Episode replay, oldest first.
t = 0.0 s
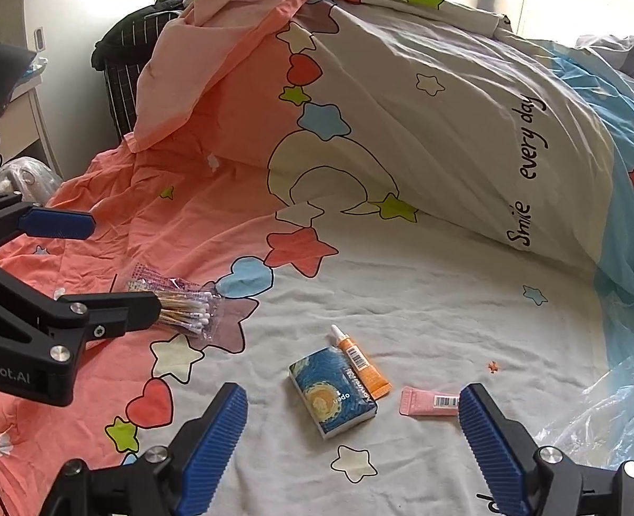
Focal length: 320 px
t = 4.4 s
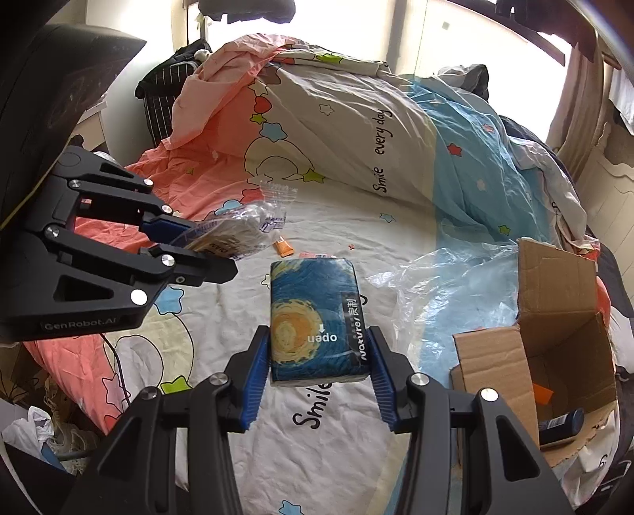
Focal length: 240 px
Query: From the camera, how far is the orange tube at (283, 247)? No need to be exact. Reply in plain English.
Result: 16 in from the camera.
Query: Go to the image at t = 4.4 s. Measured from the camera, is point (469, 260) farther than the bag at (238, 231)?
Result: Yes
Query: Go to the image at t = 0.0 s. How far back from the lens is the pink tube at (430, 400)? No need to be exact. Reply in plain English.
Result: Somewhere near 9 in.
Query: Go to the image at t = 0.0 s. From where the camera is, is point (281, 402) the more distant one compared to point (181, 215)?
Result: No
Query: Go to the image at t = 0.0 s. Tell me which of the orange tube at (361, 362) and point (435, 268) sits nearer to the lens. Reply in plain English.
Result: Pretty sure it's the orange tube at (361, 362).
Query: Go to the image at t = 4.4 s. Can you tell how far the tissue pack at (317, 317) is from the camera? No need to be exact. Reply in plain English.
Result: Approximately 4 in.
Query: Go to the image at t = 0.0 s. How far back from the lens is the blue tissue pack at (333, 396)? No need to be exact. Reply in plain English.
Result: Looks like 9 in.
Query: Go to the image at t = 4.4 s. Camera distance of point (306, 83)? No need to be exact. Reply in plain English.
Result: 18 in, roughly.
